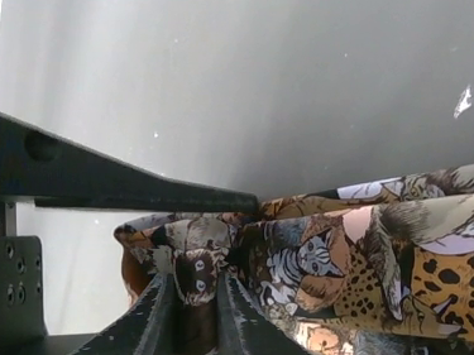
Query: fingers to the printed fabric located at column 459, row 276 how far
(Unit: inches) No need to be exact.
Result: 3
